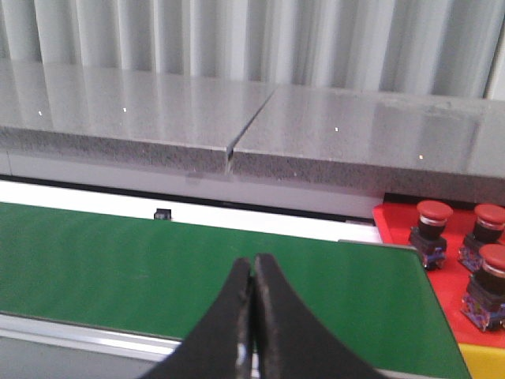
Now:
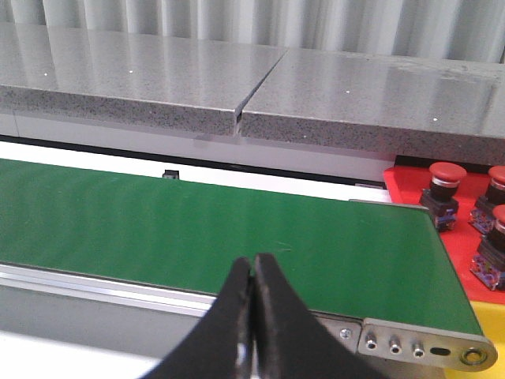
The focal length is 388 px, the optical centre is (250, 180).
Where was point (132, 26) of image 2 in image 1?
[127, 63]
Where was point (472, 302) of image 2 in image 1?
[461, 345]
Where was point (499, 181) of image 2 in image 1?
[485, 219]
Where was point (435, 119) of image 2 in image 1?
[421, 157]
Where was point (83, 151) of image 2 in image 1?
[75, 189]
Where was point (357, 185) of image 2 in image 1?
[347, 221]
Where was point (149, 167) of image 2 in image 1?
[141, 206]
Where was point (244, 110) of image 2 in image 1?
[235, 149]
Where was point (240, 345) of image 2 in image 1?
on the gripper
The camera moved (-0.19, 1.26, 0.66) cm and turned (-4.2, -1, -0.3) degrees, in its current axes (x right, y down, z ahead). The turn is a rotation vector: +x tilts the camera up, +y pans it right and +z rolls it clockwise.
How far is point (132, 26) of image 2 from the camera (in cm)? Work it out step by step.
Match in image 1: (127, 63)
Lens distortion: small
Corrected for the turn = (127, 63) rotated by (4.2, 1, 0.3) degrees = (132, 31)
Disparity in y = 31 − 26 = 5 px, too small to triangulate
Depth ≈ 111.5 cm
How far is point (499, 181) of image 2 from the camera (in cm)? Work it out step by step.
Match in image 1: (485, 219)
Lens distortion: small
Corrected for the turn = (485, 219) rotated by (4.2, 1, 0.3) degrees = (493, 192)
Disparity in y = 192 − 181 = 11 px
Pixels from centre = 192 − 180 = 12 px
Depth = (focal length × move down − pixels from centre × move ahead) ÷ disparity = (388 × 1.26 − 12 × 0.66) ÷ 11 = (488.88 − 7.92) ÷ 11 = 480.96 ÷ 11 = 43.7 cm
